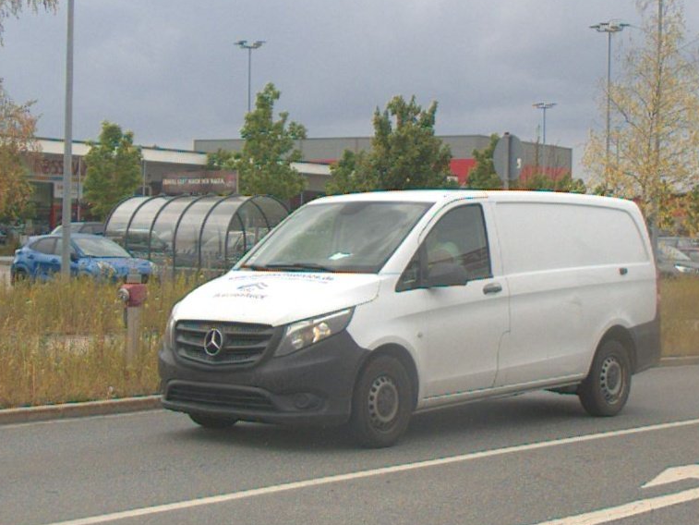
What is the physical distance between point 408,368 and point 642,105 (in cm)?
2511

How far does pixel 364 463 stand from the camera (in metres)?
9.96

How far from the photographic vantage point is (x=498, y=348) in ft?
39.2

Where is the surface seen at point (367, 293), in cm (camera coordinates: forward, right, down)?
(1116, 13, 22)

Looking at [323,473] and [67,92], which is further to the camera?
[67,92]

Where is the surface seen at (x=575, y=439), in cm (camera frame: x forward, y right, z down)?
(1134, 170, 127)

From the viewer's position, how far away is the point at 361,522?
776cm

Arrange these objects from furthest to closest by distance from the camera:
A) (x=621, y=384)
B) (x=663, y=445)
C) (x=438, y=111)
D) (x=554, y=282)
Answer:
(x=438, y=111) → (x=621, y=384) → (x=554, y=282) → (x=663, y=445)

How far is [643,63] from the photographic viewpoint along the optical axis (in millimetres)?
32826

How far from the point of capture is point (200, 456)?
33.2 feet

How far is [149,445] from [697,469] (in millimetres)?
3777

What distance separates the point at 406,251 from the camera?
1349 centimetres

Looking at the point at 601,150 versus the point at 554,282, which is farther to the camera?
the point at 601,150

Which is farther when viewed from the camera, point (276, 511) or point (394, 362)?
point (394, 362)

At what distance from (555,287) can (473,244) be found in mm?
763

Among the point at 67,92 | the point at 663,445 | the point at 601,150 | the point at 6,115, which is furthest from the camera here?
the point at 601,150

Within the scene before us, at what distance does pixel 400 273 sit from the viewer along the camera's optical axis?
11432mm

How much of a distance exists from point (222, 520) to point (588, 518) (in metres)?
1.93

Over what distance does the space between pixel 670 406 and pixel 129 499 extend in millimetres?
6931

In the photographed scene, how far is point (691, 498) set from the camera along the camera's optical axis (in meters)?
8.78

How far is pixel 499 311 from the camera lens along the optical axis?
11.9 metres

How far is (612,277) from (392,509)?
557 cm

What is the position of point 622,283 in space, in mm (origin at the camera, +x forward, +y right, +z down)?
(13311, 2415, 176)
